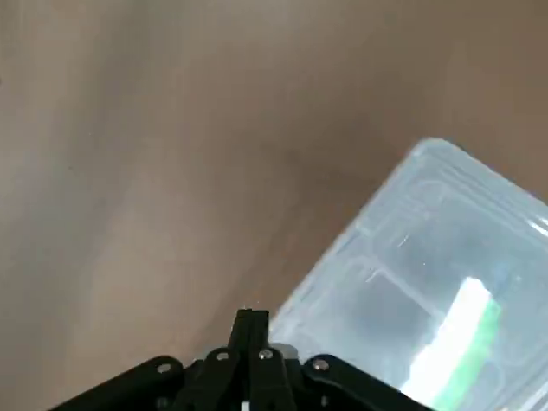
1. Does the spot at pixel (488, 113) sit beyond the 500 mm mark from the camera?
no
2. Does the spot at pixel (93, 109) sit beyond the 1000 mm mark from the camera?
no
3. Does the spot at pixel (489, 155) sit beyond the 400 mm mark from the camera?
no
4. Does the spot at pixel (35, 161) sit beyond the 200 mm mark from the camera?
yes
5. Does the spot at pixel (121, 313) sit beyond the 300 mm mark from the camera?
yes
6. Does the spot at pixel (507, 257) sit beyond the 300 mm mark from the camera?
no
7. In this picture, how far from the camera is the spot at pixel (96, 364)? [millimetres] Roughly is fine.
388 mm
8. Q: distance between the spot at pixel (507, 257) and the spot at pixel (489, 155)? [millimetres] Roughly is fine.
74 mm
